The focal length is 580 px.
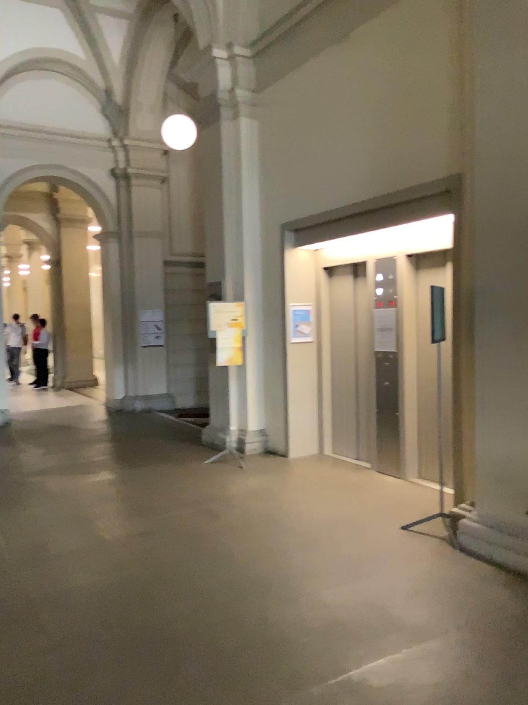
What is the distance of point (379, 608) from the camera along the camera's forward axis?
317 cm

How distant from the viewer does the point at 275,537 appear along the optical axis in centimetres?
422

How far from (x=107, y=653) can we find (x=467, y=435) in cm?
268

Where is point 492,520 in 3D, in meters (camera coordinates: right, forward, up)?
(1.49, 3.79, -1.14)

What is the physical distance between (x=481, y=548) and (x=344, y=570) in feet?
2.98

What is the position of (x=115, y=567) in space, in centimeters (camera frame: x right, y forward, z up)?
(-95, 376, -144)

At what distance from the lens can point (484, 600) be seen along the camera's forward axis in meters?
3.24

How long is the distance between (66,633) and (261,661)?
104 cm

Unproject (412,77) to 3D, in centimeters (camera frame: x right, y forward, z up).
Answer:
(125, 488, 224)

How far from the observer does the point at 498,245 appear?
12.1ft

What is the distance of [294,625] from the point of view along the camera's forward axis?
3.03 metres

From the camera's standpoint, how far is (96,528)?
4.44m

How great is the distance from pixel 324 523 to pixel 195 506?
1.11 m

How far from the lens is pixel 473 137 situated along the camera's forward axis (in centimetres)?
390

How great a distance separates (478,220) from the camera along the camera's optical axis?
3871mm

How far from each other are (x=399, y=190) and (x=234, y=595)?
340 centimetres

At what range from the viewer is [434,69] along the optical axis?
4680 mm
